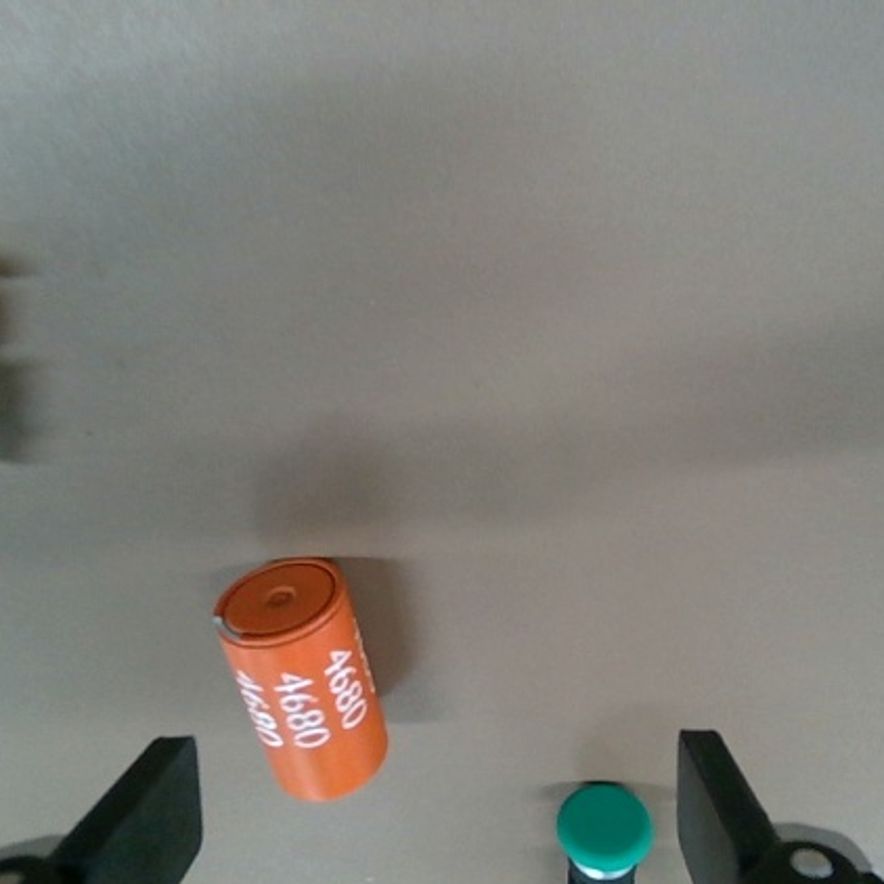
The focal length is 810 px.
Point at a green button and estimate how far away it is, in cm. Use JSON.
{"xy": [606, 832], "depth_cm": 32.3}
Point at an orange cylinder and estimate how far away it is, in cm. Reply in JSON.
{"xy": [285, 623], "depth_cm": 27.0}
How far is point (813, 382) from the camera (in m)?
0.248
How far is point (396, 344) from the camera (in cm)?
25.4
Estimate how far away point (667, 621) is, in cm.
29.8
